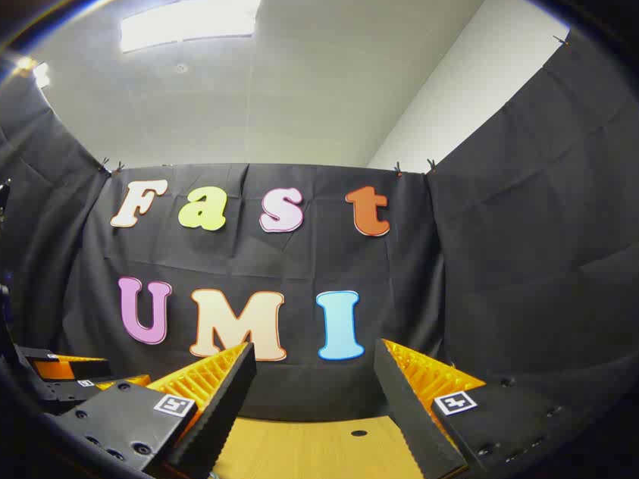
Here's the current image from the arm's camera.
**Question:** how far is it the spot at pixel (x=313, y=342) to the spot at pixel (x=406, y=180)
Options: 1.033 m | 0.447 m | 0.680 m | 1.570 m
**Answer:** 1.033 m

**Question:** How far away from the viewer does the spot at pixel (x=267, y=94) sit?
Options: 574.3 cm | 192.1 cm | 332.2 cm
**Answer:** 192.1 cm

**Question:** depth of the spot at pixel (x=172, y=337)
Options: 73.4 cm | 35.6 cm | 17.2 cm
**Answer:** 73.4 cm

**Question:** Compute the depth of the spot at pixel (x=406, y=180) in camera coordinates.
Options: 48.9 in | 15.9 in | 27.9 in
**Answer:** 48.9 in

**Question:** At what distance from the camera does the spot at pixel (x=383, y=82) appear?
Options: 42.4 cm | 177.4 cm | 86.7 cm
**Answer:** 177.4 cm

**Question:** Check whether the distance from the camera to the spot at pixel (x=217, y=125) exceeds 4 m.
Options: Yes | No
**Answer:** No

